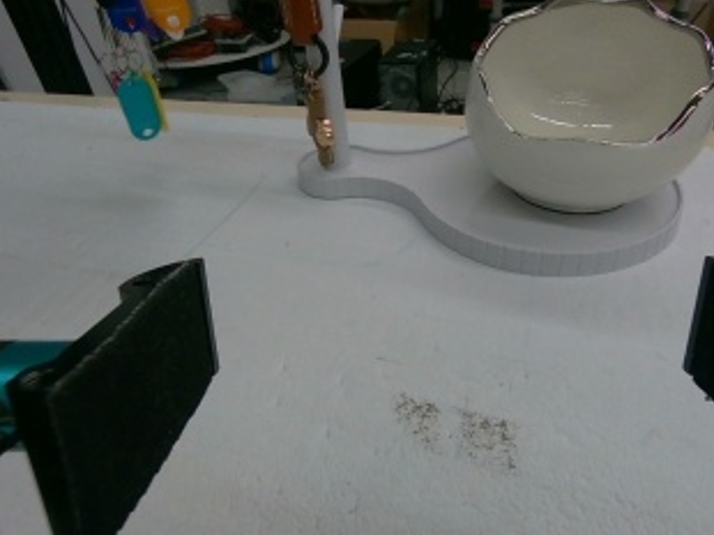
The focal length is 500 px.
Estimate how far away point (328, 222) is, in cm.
32.5
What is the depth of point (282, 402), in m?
0.214
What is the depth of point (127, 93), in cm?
30.9
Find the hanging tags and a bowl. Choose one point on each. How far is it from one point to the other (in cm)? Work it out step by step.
Hanging tags: pixel (141, 91), depth ≈ 31.0 cm
Bowl: pixel (586, 109), depth ≈ 32.3 cm
Gap in the image plane ≈ 28.2 cm
Depth gap = 32.3 - 31.0 = 1.3 cm
Total distance = √(gap in the image plane² + depth gap²) = √(28.2² + 1.3²) = 28.2 cm
